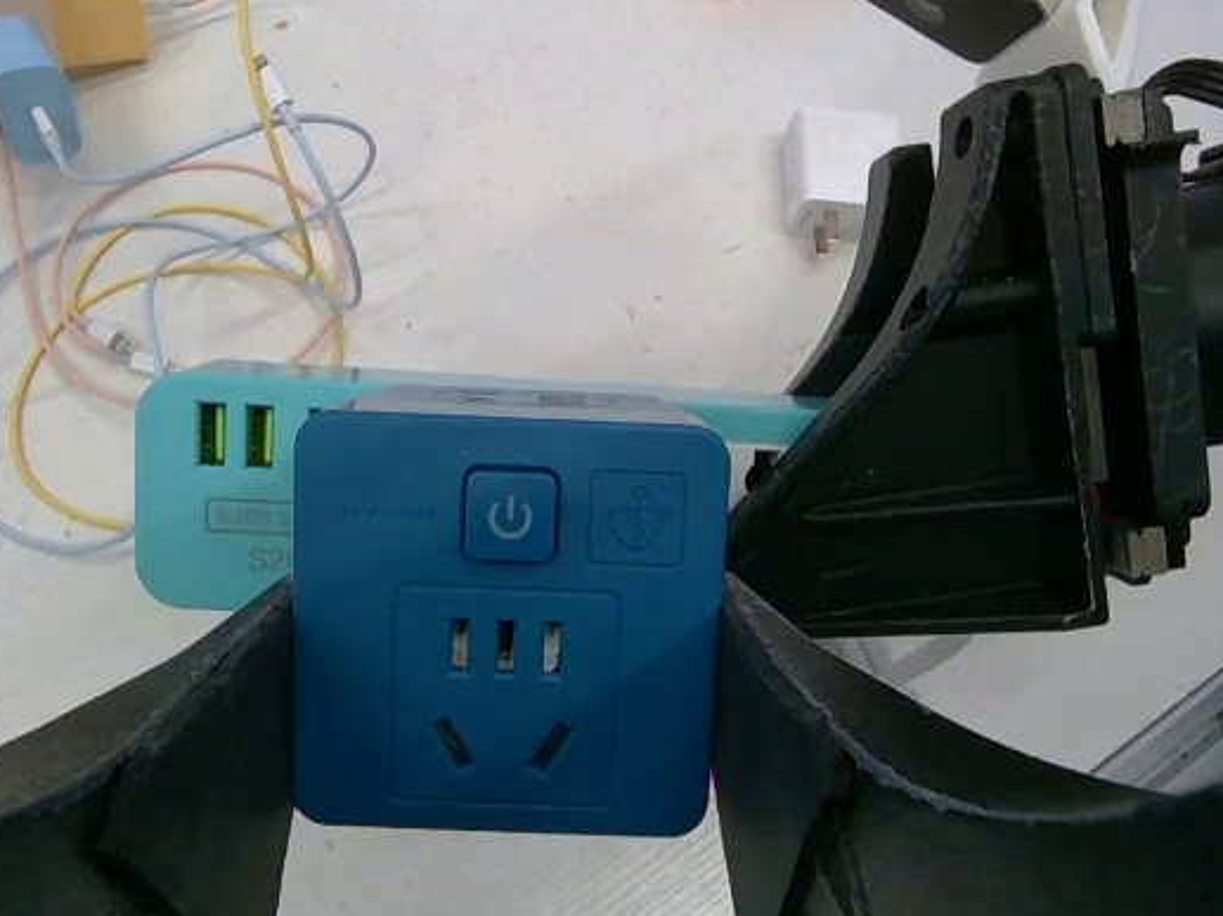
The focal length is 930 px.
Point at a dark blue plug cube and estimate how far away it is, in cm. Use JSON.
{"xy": [512, 552], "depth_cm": 12.0}
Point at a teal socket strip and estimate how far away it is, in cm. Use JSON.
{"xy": [216, 427], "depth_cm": 19.6}
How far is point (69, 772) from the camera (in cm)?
7.7
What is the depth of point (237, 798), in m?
0.104
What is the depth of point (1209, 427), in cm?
18.6
